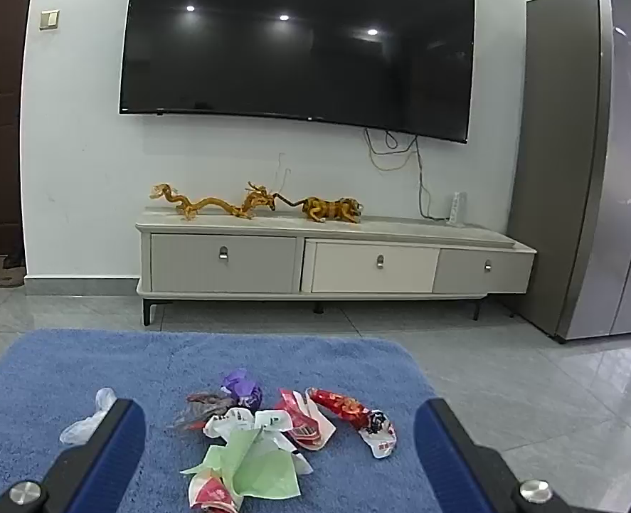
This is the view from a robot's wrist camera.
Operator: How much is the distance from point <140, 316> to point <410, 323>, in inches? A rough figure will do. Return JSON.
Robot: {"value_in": 46}
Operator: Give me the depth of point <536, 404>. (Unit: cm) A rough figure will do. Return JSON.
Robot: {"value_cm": 136}
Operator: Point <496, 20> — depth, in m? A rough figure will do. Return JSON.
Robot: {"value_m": 1.93}
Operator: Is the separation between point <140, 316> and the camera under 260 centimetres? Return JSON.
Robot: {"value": true}
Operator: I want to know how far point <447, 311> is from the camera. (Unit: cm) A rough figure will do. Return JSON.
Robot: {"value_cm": 211}
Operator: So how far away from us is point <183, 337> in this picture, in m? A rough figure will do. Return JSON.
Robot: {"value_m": 0.61}
